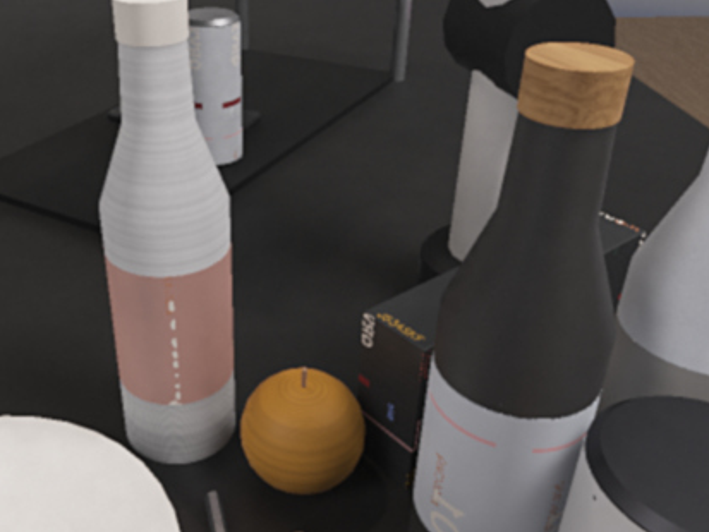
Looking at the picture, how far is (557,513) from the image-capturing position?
12.03 inches

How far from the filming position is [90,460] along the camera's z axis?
0.371m

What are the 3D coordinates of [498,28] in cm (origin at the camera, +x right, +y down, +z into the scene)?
(7.6, -12.8, 42.1)

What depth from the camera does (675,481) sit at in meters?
0.260

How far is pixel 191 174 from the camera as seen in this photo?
0.321m

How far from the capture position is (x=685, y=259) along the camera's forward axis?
0.961 ft

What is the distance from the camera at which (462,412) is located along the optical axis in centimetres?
28.2

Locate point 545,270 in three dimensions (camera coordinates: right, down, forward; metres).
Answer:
(0.059, 0.001, 0.253)

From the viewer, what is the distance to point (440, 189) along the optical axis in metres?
0.688

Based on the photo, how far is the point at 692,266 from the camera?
11.46 inches

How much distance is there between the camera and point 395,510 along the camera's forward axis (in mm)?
380
